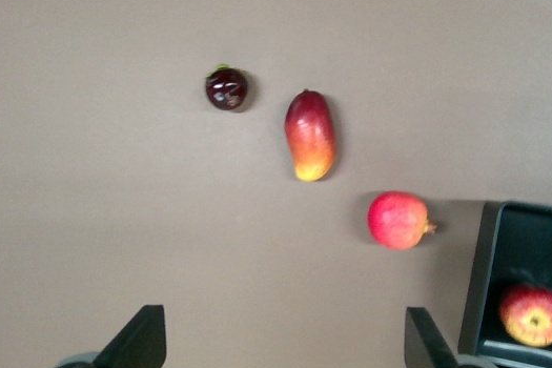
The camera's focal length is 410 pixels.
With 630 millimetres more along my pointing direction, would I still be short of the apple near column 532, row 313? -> No
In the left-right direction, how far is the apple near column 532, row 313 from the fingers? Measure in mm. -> 278 millimetres right
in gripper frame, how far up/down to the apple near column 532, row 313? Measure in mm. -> 135 millimetres down
